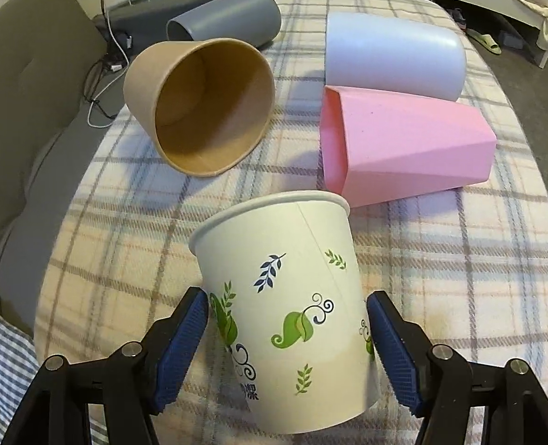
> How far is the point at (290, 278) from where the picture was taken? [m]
It's 0.089 meters away.
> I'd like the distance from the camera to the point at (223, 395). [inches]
The depth is 5.1 inches.
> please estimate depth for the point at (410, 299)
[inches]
That's 5.4 inches.
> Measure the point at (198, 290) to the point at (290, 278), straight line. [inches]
roughly 1.5 inches
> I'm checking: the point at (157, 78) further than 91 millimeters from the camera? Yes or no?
yes
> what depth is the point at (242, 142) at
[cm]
Depth: 20.0 centimeters.
